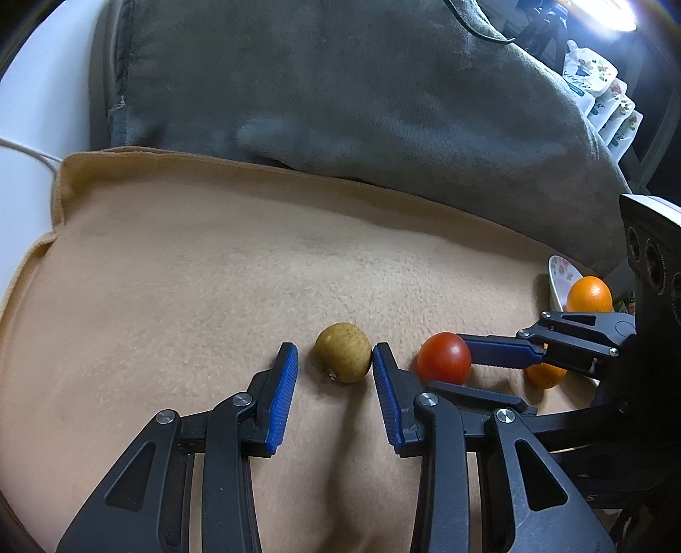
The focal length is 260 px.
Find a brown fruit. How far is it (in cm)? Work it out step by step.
Location: (343, 358)
Edges: (323, 330), (366, 374)
Apparent size = sqrt((366 - 323)**2 + (374 - 330)**2) = 62 px
True size ~ 2.9 cm
Distance from the camera = focal length * true size / apparent size = 260 * 2.9 / 62 = 12.2 cm
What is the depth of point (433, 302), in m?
0.167
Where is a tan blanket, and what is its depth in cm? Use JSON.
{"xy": [170, 263], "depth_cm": 12.7}
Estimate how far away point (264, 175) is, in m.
0.175
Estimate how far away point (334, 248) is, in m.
0.168
